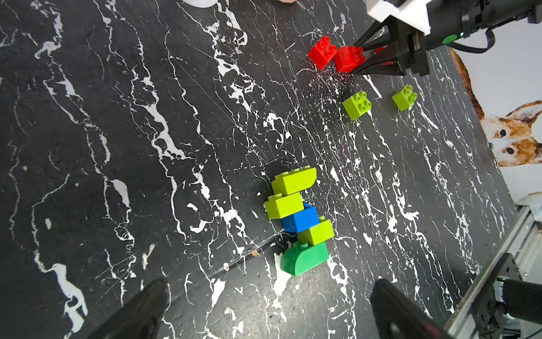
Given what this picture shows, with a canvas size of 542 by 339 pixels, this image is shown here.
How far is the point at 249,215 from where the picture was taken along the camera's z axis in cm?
23.8

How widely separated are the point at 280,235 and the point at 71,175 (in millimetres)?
205

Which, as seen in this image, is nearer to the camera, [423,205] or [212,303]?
[212,303]

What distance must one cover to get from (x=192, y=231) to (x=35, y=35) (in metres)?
0.216

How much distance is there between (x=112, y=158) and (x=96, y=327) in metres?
0.130

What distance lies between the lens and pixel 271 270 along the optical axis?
23.7 cm

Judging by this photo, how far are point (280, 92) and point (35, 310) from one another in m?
0.303

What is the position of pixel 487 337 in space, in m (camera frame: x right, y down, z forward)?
(0.375, 0.272, 0.366)

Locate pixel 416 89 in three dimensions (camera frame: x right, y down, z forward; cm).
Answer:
(29.8, -15.2, 43.6)

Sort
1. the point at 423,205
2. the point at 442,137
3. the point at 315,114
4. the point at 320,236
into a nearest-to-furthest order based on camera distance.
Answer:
the point at 320,236
the point at 315,114
the point at 423,205
the point at 442,137

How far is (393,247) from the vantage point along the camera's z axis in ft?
1.061

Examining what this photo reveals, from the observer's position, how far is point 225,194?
0.761 feet

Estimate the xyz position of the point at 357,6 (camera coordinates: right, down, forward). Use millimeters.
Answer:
(164, -288, 404)

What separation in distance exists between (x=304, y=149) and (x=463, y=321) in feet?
1.298

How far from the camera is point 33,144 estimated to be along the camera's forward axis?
174 millimetres

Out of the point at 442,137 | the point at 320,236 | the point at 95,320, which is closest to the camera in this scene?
the point at 95,320

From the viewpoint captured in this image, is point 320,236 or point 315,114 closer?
point 320,236

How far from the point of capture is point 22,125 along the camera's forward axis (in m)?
0.173

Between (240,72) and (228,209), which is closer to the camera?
(228,209)

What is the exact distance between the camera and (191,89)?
238 mm

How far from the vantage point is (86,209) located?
0.590ft

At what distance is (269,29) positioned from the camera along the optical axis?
30.2 centimetres

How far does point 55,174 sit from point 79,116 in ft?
0.169
